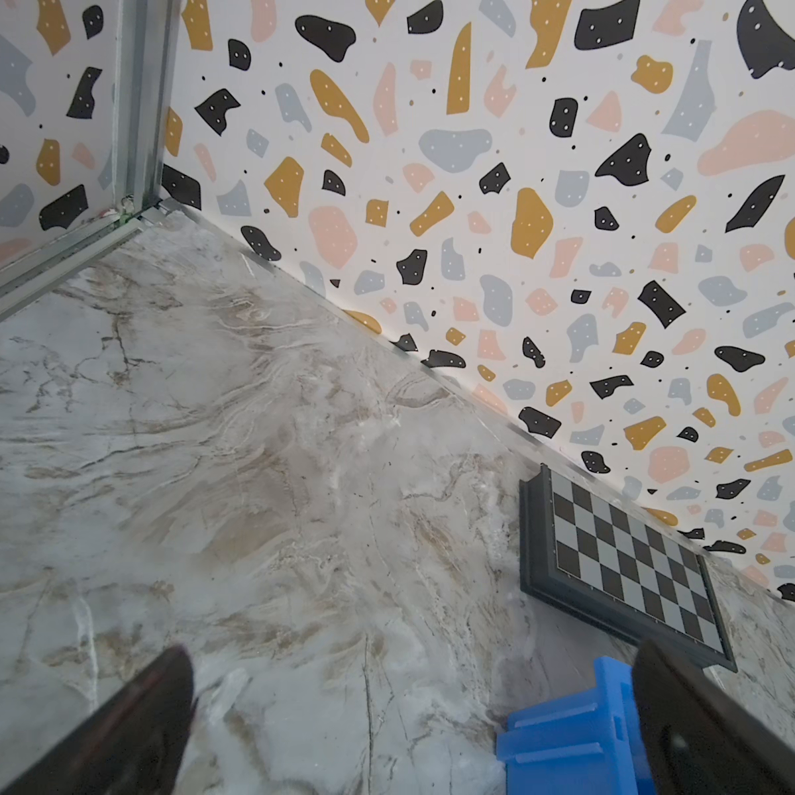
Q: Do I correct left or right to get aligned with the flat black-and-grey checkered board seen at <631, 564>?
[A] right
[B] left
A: A
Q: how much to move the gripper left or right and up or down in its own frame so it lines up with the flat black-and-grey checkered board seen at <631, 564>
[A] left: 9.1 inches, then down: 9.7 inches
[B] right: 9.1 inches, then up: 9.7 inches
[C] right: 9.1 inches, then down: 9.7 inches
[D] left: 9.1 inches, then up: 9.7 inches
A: C
